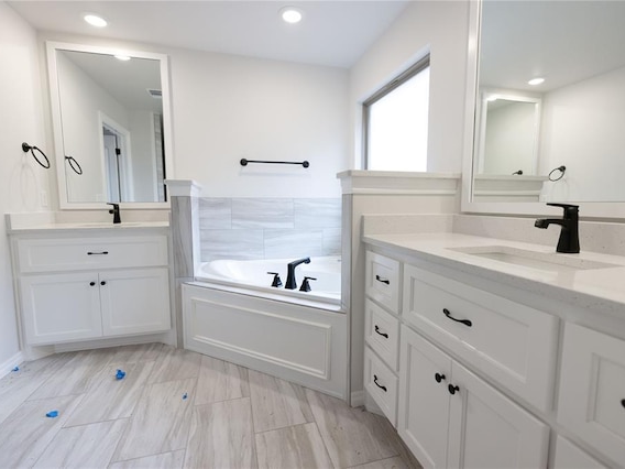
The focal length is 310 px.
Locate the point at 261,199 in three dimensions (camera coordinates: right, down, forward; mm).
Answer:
(-457, -312, 2796)

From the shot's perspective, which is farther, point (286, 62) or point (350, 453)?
point (286, 62)

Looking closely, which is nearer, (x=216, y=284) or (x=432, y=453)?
(x=432, y=453)

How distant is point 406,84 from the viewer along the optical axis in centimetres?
228

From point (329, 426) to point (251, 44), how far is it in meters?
2.71

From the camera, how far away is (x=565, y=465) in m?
0.59

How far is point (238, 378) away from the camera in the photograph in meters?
1.85

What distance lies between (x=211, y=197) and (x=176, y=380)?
57.9 inches

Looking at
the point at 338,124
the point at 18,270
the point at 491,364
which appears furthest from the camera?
the point at 338,124

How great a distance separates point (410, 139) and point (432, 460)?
1.97m

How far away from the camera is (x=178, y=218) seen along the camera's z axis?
2.06 m

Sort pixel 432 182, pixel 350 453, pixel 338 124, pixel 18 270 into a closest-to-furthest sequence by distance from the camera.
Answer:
pixel 350 453
pixel 432 182
pixel 18 270
pixel 338 124

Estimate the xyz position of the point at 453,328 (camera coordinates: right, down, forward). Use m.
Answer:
(0.42, 0.28, 0.90)

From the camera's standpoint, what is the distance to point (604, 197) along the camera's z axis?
3.34ft

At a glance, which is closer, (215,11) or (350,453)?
(350,453)

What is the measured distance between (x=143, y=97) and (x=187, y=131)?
1.40ft

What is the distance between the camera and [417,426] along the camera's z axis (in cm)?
109

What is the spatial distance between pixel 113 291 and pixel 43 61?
181cm

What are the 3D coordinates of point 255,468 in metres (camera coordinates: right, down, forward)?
(-0.22, 0.92, 1.22)

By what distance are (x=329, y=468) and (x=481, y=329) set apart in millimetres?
870

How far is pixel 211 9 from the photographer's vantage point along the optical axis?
206 cm

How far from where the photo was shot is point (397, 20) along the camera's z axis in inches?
82.5

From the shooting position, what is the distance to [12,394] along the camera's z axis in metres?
1.71
